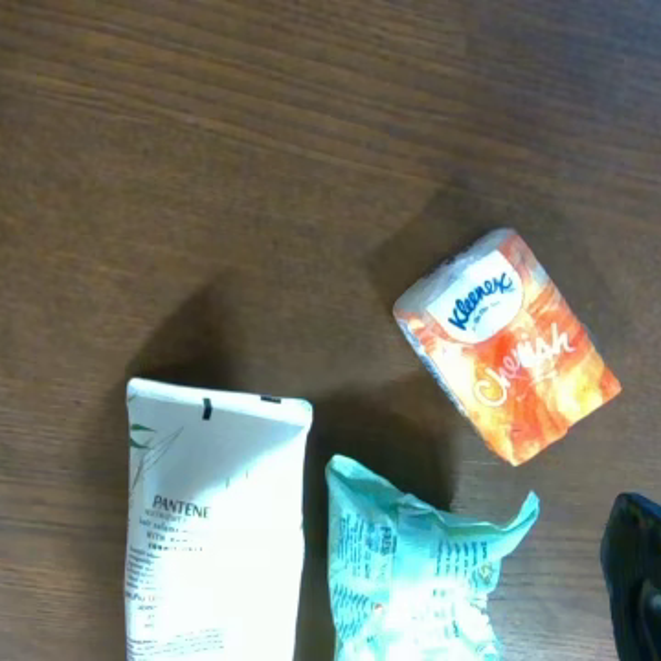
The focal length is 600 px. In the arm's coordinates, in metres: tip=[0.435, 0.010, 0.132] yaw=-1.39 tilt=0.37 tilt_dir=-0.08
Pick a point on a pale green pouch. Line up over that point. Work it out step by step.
Pale green pouch: at (415, 557)
Where the gripper would land: (237, 398)
Error right in the picture ≈ 0.061 m
Error up in the picture ≈ -0.053 m
Picture right, in the arm's axes = (cos(yaw), sin(yaw)) = (cos(-1.39), sin(-1.39)) = (0.180, -0.984)
Picture up, in the arm's axes = (-sin(yaw), cos(yaw)) = (0.984, 0.180)
Move = error right × picture right + error up × picture up = 0.061 × (0.180, -0.984) + (-0.053) × (0.984, 0.180) = (-0.041, -0.070) m
Goal = tip + move = (0.435, 0.010) + (-0.041, -0.070) = (0.394, -0.060) m
Length of the move = √((-0.041)² + (-0.070)²) = 0.081 m
Lined up already (within 0.02 m)? 0.081 ≥ 0.02, so no
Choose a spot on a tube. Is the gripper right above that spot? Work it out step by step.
Tube: at (217, 441)
Where the gripper would land: (237, 398)
Error right in the picture ≈ -0.008 m
Error up in the picture ≈ -0.014 m
Picture right, in the arm's axes = (cos(yaw), sin(yaw)) = (cos(-1.39), sin(-1.39)) = (0.180, -0.984)
Picture up, in the arm's axes = (-sin(yaw), cos(yaw)) = (0.984, 0.180)
Move = error right × picture right + error up × picture up = -0.008 × (0.180, -0.984) + (-0.014) × (0.984, 0.180) = (-0.015, 0.005) m
Goal = tip + move = (0.435, 0.010) + (-0.015, 0.005) = (0.420, 0.015) m
Length of the move = √((-0.015)² + 0.005²) = 0.016 m
Lined up (within 0.02 m)? 0.016 < 0.02, so yes
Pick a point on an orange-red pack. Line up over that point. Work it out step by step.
Orange-red pack: at (494, 331)
Where the gripper would land: (237, 398)
Error right in the picture ≈ 0.093 m
Error up in the picture ≈ 0.024 m
Picture right, in the arm's axes = (cos(yaw), sin(yaw)) = (cos(-1.39), sin(-1.39)) = (0.180, -0.984)
Picture up, in the arm's axes = (-sin(yaw), cos(yaw)) = (0.984, 0.180)
Move = error right × picture right + error up × picture up = 0.093 × (0.180, -0.984) + 0.024 × (0.984, 0.180) = (0.040, -0.087) m
Goal = tip + move = (0.435, 0.010) + (0.040, -0.087) = (0.475, -0.077) m
Length of the move = √(0.040² + (-0.087)²) = 0.096 m
Lined up already (within 0.02 m)? 0.096 ≥ 0.02, so no
